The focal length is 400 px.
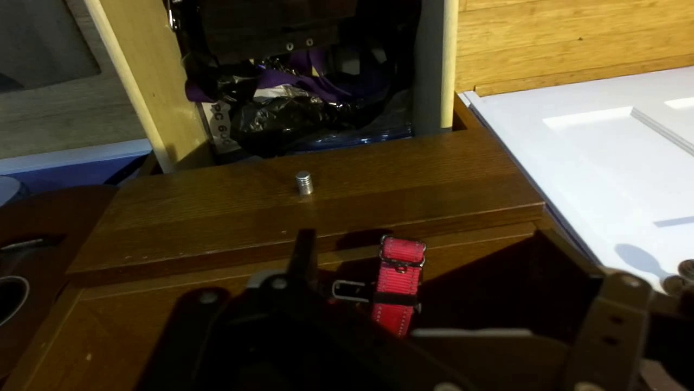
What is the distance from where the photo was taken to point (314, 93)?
0.502 m

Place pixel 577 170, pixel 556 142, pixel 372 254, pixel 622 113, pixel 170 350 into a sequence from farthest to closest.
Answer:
1. pixel 622 113
2. pixel 556 142
3. pixel 577 170
4. pixel 372 254
5. pixel 170 350

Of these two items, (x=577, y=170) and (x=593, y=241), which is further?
(x=577, y=170)

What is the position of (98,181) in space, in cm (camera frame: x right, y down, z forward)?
(-76.4, -4.9, 121.8)

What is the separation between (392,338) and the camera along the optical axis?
0.282 feet

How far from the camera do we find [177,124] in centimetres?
43.1

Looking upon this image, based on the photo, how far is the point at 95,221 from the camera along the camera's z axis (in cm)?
74.5

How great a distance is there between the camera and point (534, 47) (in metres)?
1.343

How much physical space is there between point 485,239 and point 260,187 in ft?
0.612

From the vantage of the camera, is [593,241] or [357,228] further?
[593,241]

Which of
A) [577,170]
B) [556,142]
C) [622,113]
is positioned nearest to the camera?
[577,170]

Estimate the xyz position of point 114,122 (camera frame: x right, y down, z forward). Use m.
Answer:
(-0.797, -0.255, 1.355)

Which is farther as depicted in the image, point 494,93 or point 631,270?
point 494,93

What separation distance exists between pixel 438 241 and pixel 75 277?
26.3 cm

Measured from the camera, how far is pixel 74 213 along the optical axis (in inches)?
30.48

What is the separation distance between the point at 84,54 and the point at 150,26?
41.08 inches

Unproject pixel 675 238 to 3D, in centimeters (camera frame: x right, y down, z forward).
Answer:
(65.5, 8.1, 80.0)

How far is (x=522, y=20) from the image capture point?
1286 mm

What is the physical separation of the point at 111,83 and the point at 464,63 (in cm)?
116.1

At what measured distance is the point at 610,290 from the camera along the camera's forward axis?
110 mm

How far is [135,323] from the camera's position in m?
0.304

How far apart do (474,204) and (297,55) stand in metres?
0.292

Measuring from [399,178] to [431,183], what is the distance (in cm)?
2.7
